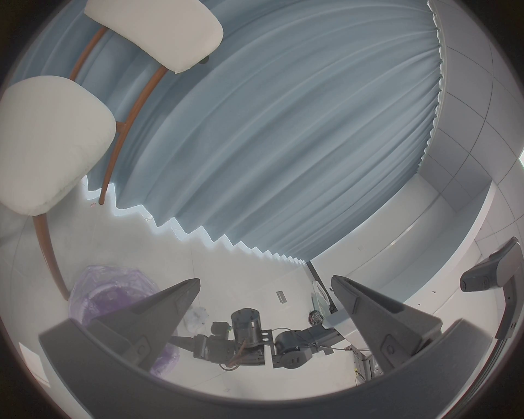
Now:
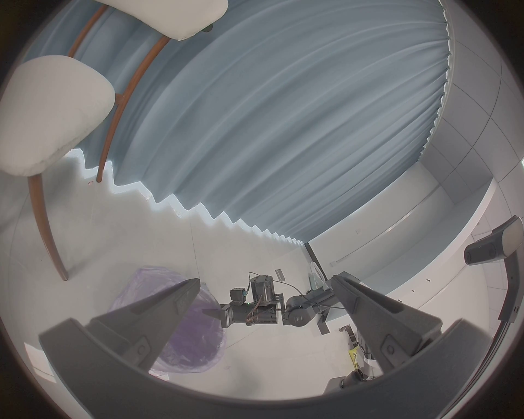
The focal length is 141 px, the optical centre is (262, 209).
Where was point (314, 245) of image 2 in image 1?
[316, 263]
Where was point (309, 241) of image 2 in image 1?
[311, 260]
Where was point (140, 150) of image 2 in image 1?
[141, 176]
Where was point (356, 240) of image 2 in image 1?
[359, 257]
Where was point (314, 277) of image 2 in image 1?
[317, 297]
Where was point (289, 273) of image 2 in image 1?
[290, 294]
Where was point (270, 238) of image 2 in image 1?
[271, 258]
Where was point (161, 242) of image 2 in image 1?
[162, 266]
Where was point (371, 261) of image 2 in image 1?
[374, 277]
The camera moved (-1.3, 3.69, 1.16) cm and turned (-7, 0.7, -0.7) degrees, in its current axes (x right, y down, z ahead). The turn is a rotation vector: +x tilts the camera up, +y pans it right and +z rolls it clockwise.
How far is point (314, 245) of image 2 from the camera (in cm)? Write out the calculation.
Same point in image 1: (316, 263)
Lens distortion: small
With the camera's turn undone = (316, 263) rotated by (7, -0.7, 0.7) degrees = (311, 244)
Shift in x = 311 − 314 = -3 px, too small to triangulate
Estimated depth ≈ 253.8 cm
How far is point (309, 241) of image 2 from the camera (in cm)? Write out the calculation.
Same point in image 1: (311, 260)
Lens distortion: small
With the camera's turn undone = (311, 260) rotated by (7, -0.7, 0.7) degrees = (307, 242)
Shift in x = 307 − 309 = -2 px, too small to triangulate
Estimated depth ≈ 259.1 cm
